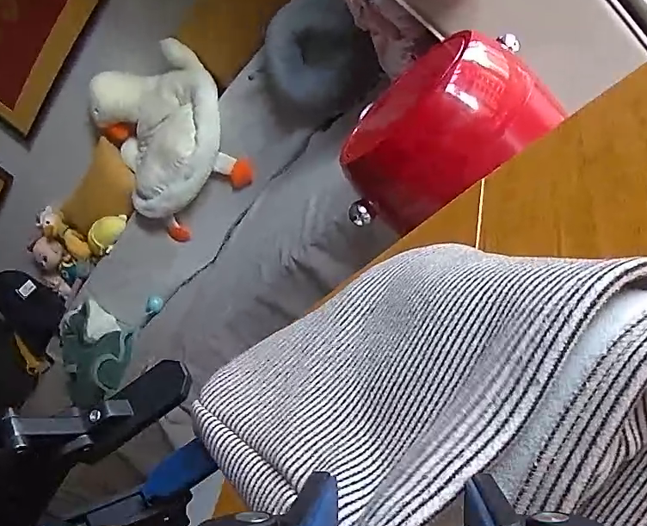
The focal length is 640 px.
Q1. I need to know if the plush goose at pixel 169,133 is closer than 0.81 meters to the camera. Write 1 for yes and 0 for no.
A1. 0

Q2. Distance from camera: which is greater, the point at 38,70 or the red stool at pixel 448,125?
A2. the point at 38,70

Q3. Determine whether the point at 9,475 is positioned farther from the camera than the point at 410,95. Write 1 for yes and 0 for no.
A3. 0

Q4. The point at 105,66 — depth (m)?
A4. 1.97 meters

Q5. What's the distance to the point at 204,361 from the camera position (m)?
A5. 1.44 meters

